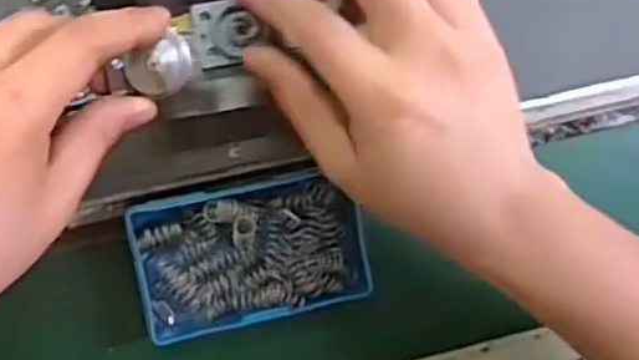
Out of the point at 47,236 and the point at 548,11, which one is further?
the point at 548,11

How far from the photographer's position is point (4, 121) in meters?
0.243

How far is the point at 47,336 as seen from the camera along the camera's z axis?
1.280 ft

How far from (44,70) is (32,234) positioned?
0.058 metres

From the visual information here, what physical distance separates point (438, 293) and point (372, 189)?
0.449 ft

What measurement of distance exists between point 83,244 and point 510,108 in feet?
0.705

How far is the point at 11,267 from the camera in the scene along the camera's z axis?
0.867ft

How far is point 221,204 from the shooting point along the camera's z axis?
1.226ft

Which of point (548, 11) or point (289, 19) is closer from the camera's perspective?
point (289, 19)

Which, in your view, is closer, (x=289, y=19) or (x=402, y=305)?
(x=289, y=19)

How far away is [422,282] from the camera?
1.435ft

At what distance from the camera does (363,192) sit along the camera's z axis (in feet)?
1.058

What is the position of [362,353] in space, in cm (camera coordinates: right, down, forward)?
(2.2, 9.6, 43.4)

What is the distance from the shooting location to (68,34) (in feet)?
0.869

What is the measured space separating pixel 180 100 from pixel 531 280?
0.169 meters

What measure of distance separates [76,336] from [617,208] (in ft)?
1.193

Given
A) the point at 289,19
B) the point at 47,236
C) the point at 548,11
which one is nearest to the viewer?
the point at 47,236

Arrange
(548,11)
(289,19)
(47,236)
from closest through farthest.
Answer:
(47,236) → (289,19) → (548,11)

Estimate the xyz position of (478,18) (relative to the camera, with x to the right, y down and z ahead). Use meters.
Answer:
(0.061, -0.063, 0.319)

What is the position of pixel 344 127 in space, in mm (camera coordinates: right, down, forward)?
(9, -20, 314)

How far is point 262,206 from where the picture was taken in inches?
15.37

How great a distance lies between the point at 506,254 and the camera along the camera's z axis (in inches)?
13.13

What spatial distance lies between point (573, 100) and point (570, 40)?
0.143 feet
